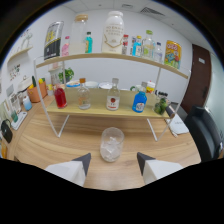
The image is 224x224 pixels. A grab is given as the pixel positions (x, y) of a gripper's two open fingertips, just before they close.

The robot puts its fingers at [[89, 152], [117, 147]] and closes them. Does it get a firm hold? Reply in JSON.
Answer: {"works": false, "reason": "finger_hits_object"}

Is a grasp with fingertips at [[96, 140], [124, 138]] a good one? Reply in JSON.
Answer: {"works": true}

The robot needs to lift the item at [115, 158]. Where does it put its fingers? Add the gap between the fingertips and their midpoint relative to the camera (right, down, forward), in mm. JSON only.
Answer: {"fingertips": [[97, 139], [126, 143]], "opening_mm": 83, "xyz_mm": [0, 85, 243]}

